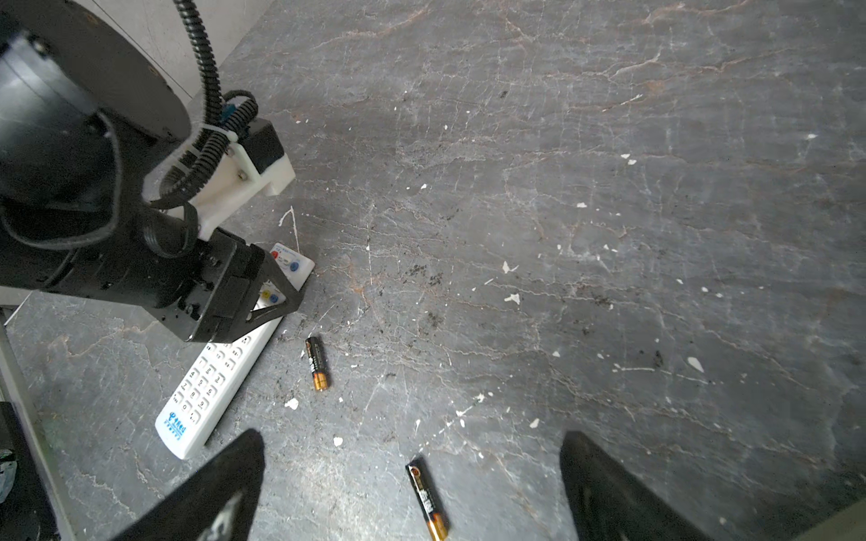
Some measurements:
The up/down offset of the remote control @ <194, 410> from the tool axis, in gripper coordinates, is 0.130m down.
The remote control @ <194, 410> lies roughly 0.258m from the fingertips.
